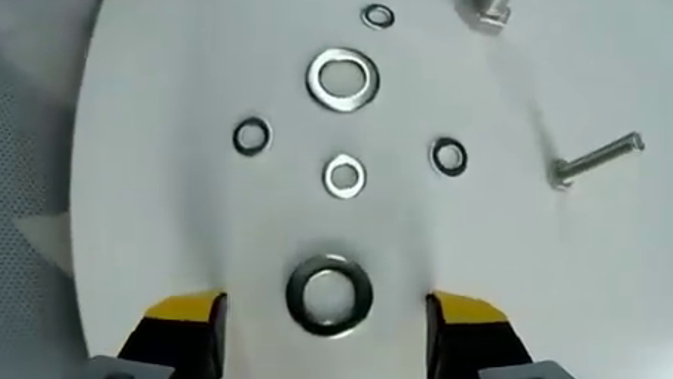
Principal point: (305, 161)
Prompt: Write the position of the washer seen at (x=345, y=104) relative to the camera as x, y, z, in inches, using the axes x right, y up, z forward.
Response: (0.6, 1.0, 5.6)

